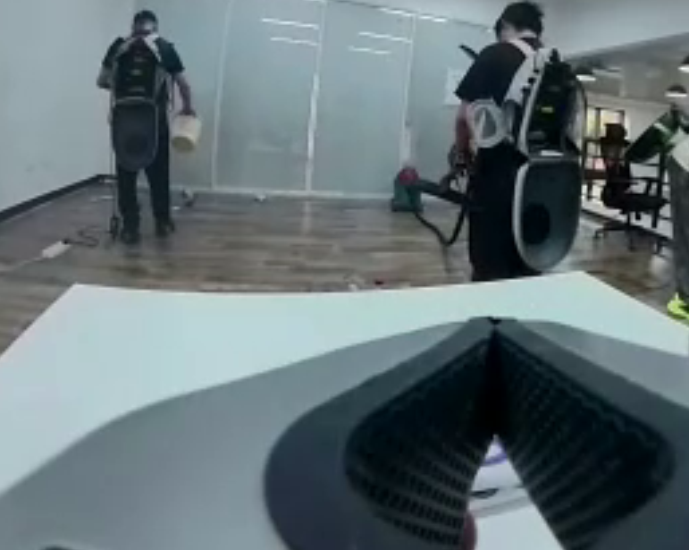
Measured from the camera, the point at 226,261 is 110.6 inches away.
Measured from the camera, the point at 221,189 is 182.5 inches away.
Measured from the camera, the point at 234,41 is 160.6 inches away.
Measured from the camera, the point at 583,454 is 2.9 inches away.
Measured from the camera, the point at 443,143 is 180.8 inches away.
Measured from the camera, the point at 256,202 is 172.1 inches away.
